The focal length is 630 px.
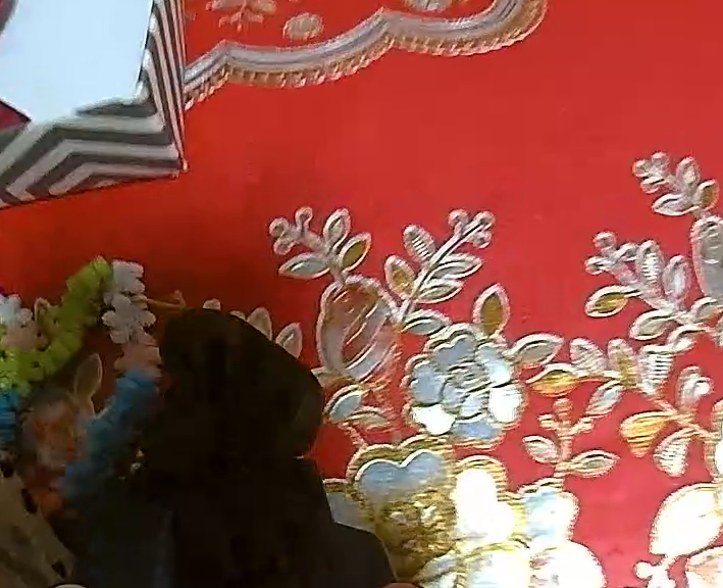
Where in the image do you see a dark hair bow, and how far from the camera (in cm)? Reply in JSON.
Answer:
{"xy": [231, 390], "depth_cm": 12.7}

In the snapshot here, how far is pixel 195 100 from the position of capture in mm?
179

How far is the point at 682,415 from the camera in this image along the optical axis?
0.14m

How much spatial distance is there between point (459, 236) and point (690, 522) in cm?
9.2

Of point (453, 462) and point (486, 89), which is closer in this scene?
point (453, 462)

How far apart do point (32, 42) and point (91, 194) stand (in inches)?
3.14

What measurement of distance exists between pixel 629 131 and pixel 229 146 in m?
0.12

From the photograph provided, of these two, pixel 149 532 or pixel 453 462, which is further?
pixel 453 462

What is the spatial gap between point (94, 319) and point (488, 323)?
0.10 m

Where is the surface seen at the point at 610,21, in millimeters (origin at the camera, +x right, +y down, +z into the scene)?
(86, -87, 182)

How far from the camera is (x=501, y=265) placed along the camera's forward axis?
15.5 centimetres

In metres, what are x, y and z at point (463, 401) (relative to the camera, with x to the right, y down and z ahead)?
(0.024, 0.024, 0.144)

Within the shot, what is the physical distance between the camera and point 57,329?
14.8 centimetres

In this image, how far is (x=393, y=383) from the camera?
0.15 m

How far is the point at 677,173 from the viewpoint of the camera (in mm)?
161

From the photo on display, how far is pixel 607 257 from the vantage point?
15.4 cm

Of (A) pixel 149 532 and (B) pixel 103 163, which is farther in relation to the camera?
(B) pixel 103 163

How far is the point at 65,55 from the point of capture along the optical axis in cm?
18.9
